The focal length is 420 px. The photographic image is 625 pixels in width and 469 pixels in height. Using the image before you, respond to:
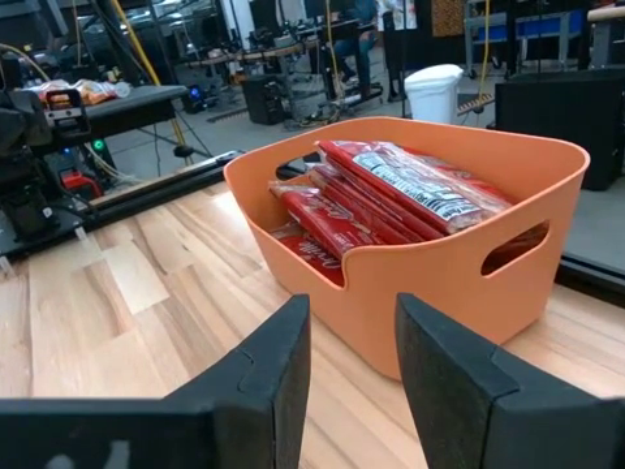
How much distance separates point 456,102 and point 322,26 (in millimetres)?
1908

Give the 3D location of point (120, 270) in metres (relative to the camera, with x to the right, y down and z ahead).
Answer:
(-0.236, 0.044, 0.520)

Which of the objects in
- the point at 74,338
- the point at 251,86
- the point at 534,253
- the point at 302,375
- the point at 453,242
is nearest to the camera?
the point at 302,375

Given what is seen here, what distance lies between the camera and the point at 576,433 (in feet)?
0.140

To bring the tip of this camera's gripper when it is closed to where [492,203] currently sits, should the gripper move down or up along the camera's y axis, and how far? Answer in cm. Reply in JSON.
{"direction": "up", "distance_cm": 4.0}

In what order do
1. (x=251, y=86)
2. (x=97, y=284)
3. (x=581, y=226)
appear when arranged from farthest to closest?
(x=251, y=86) → (x=581, y=226) → (x=97, y=284)

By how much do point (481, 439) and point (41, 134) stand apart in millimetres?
576

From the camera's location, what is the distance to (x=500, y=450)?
0.057 metres

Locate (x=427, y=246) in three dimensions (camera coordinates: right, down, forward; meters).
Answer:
(0.057, 0.006, 0.209)

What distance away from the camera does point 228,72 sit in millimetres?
4996

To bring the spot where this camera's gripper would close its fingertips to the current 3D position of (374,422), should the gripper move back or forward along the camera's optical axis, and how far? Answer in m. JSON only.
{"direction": "forward", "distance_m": 0.151}

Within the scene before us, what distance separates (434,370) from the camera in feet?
0.258

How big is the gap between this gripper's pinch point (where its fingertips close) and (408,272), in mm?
119

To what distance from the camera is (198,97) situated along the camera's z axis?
492.8cm

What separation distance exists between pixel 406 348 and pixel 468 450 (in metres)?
0.029

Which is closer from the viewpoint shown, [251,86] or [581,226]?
[581,226]

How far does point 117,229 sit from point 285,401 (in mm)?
644

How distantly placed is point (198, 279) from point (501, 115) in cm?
212.4

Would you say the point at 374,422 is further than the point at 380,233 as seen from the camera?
No

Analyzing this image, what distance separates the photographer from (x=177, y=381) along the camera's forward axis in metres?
0.331

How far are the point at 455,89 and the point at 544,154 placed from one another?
2471 mm

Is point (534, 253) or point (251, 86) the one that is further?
point (251, 86)

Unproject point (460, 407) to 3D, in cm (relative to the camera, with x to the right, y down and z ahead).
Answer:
(2.4, 2.8, 6.8)

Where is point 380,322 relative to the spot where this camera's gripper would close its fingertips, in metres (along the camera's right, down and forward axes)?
(0.030, 0.034, 0.145)

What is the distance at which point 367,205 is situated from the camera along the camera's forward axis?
12.98 inches

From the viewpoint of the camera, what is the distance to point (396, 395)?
0.275m

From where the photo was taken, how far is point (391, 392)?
0.278 m
